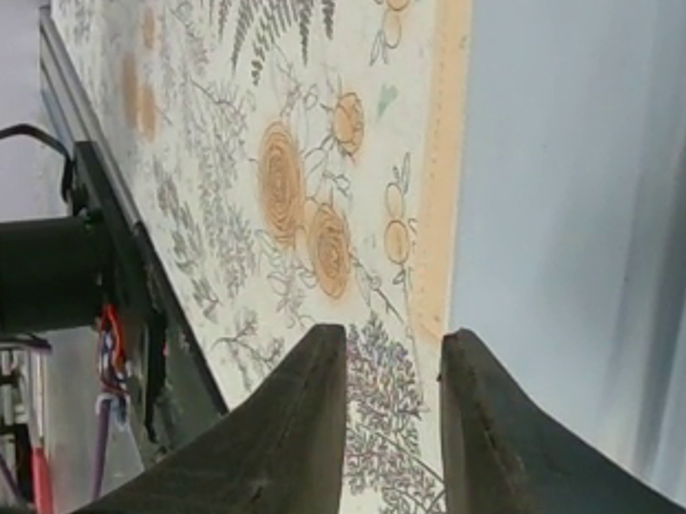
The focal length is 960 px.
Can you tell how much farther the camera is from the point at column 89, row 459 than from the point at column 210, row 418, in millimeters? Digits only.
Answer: 317
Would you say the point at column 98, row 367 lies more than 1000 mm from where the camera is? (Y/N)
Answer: N
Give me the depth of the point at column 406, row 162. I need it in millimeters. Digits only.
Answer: 227
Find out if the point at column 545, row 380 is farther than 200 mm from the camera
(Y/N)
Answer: N
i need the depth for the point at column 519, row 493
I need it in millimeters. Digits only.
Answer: 81
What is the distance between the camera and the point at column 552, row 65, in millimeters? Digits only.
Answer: 160
